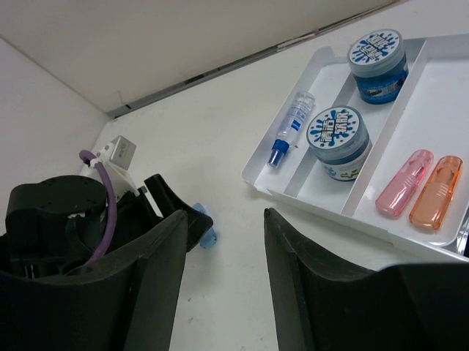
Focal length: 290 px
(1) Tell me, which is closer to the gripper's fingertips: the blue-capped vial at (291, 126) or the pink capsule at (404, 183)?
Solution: pink capsule
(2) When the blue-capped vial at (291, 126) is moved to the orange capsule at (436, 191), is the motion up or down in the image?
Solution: down
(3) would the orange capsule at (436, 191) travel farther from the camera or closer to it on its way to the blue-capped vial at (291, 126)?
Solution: farther
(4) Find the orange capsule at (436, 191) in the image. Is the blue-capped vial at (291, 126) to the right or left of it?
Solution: left
